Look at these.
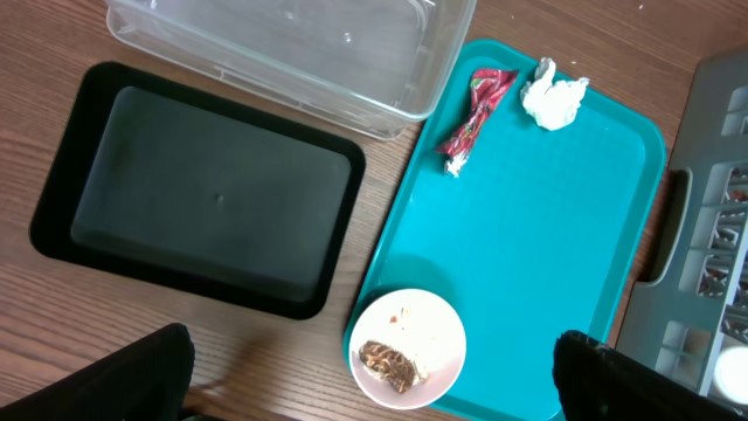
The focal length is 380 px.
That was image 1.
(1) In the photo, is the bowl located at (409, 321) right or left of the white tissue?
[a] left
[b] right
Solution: a
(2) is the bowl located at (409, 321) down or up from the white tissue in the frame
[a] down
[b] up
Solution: a
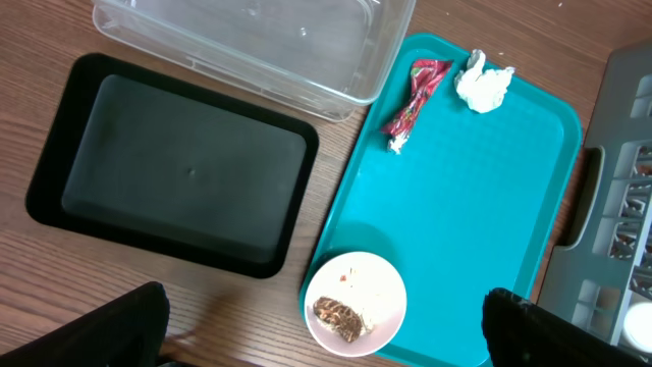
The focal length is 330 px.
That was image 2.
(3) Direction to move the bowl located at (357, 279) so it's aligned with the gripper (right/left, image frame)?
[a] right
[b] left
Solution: b
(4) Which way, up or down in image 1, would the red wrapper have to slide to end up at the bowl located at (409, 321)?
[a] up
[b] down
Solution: b
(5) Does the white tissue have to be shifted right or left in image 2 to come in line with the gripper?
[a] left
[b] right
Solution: a
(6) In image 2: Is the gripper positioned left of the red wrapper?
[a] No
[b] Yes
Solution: b
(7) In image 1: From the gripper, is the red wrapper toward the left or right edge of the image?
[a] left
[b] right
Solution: b
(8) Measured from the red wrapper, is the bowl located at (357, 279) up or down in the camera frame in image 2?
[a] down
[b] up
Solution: a
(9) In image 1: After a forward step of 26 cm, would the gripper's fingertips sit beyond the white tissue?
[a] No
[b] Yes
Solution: a
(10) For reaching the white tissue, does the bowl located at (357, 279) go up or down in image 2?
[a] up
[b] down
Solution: a
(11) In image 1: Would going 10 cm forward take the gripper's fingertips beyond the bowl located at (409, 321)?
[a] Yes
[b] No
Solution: b
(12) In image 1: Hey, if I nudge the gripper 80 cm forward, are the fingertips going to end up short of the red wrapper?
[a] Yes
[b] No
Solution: b
